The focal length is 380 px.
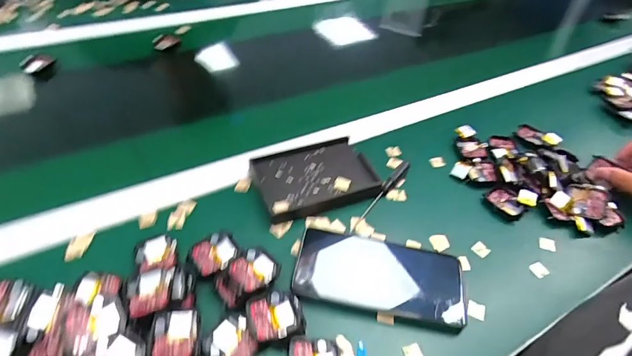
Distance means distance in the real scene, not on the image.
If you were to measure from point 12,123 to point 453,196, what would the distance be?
3.732 feet

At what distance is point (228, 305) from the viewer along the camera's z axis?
0.340 metres

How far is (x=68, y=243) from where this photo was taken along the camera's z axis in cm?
38.3

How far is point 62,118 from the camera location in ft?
3.372

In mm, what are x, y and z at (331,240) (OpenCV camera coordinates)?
(17, 66, 404)

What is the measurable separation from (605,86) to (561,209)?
13.43 inches

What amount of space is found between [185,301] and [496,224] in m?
0.342

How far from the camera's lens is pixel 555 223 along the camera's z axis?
44.6 cm

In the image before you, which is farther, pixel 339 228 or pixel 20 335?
pixel 339 228

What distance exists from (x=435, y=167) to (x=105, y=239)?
15.58 inches

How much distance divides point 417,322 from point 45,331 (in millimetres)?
314

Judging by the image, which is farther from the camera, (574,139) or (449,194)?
(574,139)

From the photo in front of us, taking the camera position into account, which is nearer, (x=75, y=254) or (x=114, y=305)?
(x=114, y=305)

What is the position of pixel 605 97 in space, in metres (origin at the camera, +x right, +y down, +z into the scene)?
(0.476, -0.133, 0.631)

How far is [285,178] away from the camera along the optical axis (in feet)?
1.481

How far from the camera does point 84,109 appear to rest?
1.021 meters

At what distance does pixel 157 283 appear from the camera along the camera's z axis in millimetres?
330

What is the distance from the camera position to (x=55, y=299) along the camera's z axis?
32.1 centimetres

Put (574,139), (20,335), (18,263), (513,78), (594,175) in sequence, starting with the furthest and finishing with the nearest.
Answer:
1. (513,78)
2. (574,139)
3. (594,175)
4. (18,263)
5. (20,335)

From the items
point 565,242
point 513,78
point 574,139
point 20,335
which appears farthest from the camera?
point 513,78

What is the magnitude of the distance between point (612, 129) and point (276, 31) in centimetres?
70.2

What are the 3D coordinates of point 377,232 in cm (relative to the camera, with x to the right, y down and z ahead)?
(6.7, 5.9, 42.1)

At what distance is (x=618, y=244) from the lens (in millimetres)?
433
